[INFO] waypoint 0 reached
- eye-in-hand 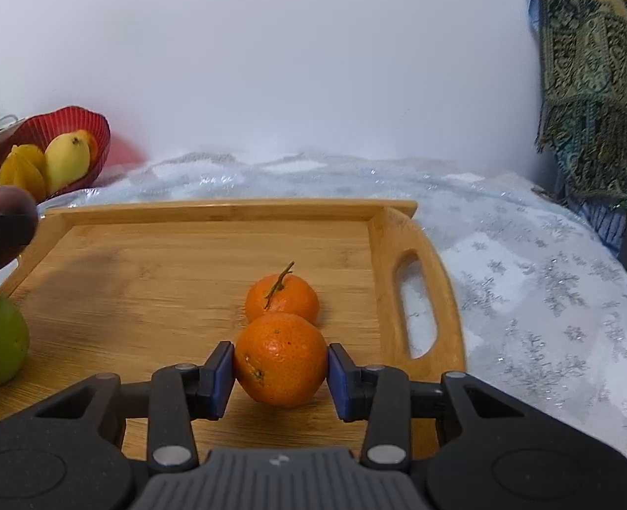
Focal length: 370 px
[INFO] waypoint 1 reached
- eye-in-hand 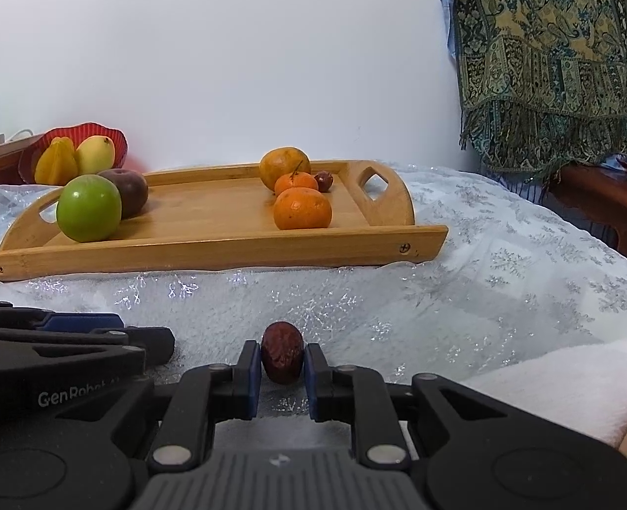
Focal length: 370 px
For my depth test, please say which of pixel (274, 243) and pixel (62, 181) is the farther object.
Pixel (62, 181) is deeper.
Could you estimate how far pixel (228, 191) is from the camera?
Maybe 40.1 cm.
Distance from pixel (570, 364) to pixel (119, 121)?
My estimate is 83.3 cm.
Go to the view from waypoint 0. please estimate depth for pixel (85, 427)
It's about 5.6 cm away.
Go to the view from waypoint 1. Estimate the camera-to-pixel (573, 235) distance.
33.4 cm from the camera.
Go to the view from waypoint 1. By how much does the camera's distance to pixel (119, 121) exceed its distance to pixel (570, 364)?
About 54.4 cm.
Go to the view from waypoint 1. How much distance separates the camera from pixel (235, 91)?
68.5 cm, roughly.
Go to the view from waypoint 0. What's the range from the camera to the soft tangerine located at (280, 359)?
12.1 cm.
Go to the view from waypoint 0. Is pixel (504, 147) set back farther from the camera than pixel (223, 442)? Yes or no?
yes
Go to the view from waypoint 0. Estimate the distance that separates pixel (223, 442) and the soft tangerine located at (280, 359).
Close to 6.5 cm.
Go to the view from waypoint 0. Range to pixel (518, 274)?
I'd estimate 26.1 cm.
